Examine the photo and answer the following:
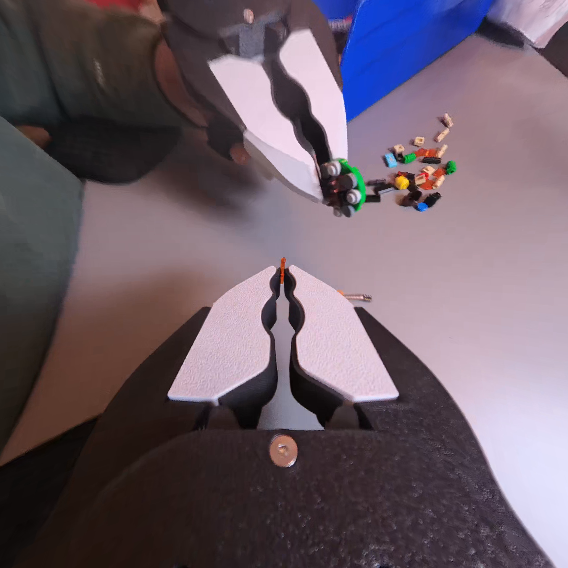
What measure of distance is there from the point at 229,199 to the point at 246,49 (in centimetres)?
12.1

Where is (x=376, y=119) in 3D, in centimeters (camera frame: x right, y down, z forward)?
(10.5, -18.7, 27.0)

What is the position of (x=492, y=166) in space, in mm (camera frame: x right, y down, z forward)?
(196, -111, 225)

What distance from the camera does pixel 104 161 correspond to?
0.864 ft

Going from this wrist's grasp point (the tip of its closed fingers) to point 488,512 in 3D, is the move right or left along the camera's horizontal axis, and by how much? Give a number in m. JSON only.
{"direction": "right", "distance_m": 0.038}

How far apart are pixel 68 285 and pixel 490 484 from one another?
0.299 m

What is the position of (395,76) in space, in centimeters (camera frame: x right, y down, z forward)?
(12.5, -23.4, 26.9)

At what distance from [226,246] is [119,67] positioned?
0.616 feet

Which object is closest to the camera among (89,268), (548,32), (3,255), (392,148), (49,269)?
(3,255)

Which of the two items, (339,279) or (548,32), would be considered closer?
(339,279)

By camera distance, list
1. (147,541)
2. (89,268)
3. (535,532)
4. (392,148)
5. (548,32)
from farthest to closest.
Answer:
(548,32) → (392,148) → (89,268) → (535,532) → (147,541)

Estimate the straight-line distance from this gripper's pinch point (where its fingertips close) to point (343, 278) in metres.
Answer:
0.071

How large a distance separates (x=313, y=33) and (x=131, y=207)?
22.4 cm

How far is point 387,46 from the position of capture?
0.225 metres

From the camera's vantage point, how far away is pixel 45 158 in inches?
8.92

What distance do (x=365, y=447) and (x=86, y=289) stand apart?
0.260 meters

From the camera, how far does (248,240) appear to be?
8.70 inches

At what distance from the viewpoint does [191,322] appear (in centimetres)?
8.8

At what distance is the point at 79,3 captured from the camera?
20.3 cm

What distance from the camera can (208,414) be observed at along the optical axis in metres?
0.061

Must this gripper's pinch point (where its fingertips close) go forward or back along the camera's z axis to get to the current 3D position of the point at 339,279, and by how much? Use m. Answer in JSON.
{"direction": "forward", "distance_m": 0.051}

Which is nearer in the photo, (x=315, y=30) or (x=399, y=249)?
(x=315, y=30)

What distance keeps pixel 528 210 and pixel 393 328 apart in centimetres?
16.1

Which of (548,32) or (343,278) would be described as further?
(548,32)

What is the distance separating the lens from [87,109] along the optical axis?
0.249 metres

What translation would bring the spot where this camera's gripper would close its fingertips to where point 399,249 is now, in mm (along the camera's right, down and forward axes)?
(98, -21, 56)

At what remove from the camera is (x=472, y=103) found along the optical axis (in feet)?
0.862
